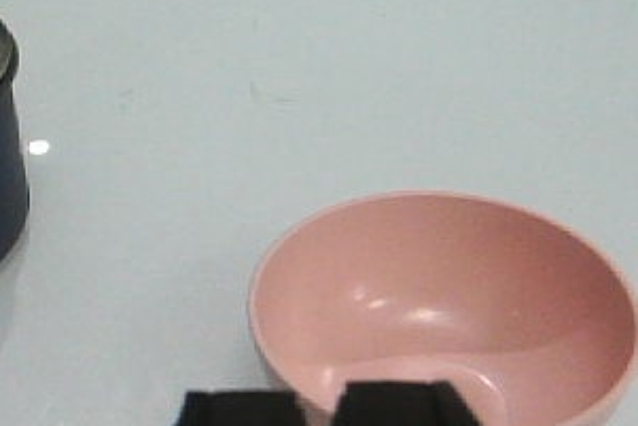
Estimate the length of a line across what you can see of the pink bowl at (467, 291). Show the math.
Physical size: about 13.2 cm
Edge pixels: (251, 286), (636, 362)
Size in pixels = sqrt((636 - 251)^2 + (362 - 286)^2) = 392 px
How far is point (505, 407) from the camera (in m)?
0.38
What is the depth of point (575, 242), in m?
0.39
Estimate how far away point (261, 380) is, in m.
0.41
